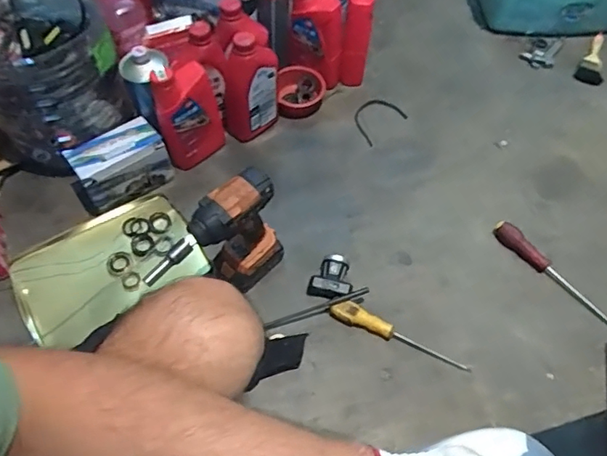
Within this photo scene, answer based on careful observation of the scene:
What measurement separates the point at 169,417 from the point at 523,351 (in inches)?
28.00

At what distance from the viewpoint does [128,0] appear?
993 mm

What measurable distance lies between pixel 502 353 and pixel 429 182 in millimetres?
362

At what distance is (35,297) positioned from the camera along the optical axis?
0.920m

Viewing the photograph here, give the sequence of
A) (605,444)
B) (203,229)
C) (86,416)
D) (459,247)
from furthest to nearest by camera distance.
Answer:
(459,247) > (605,444) > (203,229) > (86,416)

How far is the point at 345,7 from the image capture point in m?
1.047

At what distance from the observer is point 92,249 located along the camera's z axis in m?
0.935

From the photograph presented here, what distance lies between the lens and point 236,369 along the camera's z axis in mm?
403

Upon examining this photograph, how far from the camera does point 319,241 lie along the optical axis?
0.967 m

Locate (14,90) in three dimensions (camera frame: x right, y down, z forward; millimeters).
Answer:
(-498, -237, 872)

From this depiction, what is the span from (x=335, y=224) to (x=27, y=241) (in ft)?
1.934

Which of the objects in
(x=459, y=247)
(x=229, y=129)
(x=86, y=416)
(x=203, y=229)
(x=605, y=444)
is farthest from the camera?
(x=229, y=129)

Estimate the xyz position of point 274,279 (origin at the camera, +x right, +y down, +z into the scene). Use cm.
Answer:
(-5.3, 9.6, 93.7)

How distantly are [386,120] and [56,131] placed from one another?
67.9cm

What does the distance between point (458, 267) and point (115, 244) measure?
647mm

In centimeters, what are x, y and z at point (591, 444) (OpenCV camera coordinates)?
(45.3, 34.0, 79.6)

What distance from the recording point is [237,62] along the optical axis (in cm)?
96.0

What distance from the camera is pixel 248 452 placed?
31.3cm

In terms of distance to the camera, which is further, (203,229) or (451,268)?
(451,268)

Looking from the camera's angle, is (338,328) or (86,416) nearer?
(86,416)

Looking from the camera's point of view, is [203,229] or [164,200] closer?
[203,229]

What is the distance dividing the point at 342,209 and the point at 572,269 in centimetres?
45.7

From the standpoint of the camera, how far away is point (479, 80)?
4.169 ft
